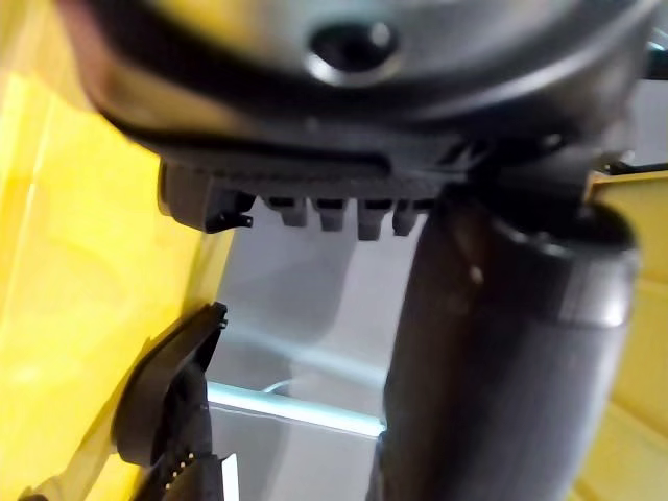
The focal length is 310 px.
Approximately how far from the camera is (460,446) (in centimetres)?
5.0

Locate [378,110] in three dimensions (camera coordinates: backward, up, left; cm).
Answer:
(-4.3, 2.2, -0.4)

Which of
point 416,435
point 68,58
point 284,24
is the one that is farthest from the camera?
point 68,58

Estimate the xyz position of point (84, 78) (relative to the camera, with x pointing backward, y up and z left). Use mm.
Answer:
(-45, 28, 39)

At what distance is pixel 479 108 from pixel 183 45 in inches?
1.57

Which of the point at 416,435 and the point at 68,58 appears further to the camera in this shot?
the point at 68,58

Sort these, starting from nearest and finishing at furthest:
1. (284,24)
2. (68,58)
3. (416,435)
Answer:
1. (284,24)
2. (416,435)
3. (68,58)

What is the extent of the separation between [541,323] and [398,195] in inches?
1.39

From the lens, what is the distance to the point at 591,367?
0.041 meters

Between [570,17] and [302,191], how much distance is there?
53 millimetres

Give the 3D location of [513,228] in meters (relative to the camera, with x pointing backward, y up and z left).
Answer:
(-0.042, 0.005, -0.022)

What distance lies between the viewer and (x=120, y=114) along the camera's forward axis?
0.047 meters

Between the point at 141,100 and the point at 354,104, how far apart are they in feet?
0.100

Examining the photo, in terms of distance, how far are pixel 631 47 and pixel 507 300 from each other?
37 mm

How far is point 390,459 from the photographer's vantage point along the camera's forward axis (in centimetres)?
6.8

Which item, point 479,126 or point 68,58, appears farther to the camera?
point 68,58

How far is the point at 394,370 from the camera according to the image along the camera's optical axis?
67mm

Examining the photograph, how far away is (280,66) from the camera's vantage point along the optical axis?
0.135 ft

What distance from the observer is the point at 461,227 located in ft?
0.159

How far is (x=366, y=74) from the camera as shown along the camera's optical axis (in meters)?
0.041

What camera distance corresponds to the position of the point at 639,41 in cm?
4.0
